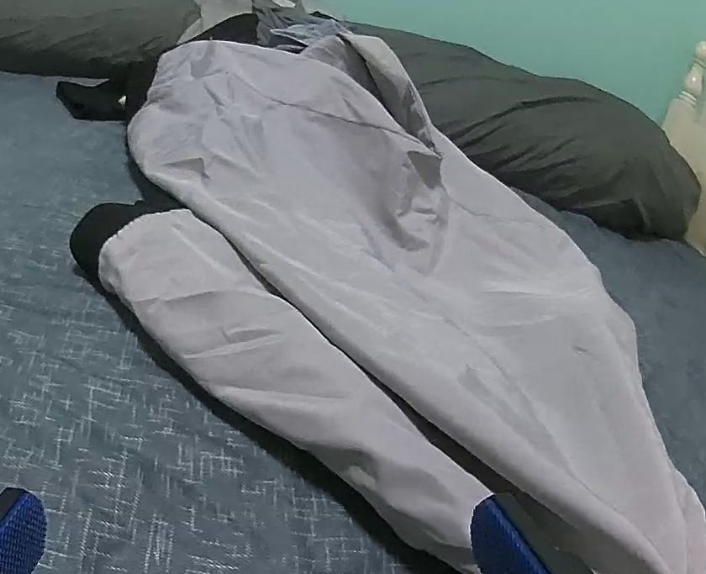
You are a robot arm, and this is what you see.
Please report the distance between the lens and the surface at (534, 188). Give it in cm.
94.8 cm

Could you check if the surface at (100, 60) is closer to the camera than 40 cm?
no

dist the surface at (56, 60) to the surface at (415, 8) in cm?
74.6 cm

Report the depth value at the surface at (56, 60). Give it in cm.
63.9 cm

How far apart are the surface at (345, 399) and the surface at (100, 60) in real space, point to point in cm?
69.3 cm

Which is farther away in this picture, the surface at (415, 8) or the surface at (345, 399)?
the surface at (415, 8)

